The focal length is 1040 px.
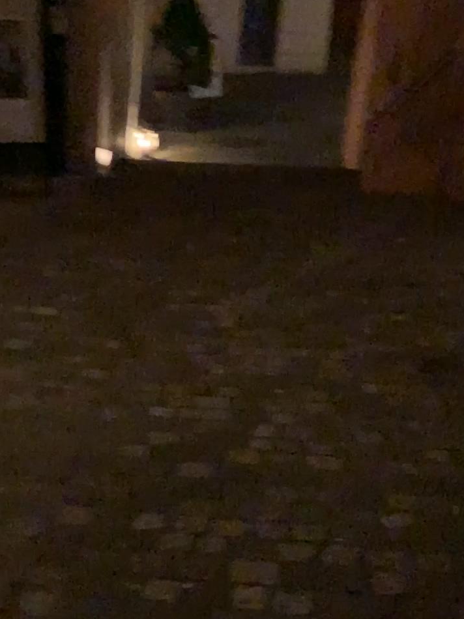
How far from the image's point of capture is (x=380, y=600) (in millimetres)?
2295

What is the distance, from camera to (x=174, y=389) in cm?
349

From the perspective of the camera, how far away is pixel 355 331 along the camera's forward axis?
4.13 metres

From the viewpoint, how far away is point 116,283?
4.38 m

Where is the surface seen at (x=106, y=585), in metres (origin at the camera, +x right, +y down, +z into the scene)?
(-0.28, 0.62, 2.28)

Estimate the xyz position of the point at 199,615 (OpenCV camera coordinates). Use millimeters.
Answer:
(-68, 660, 2203)

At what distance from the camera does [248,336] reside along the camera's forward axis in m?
3.99

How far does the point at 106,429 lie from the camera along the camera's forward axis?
3139 millimetres

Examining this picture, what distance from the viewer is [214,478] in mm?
2863

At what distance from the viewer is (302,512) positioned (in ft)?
8.82

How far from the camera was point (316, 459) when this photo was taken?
3015 millimetres
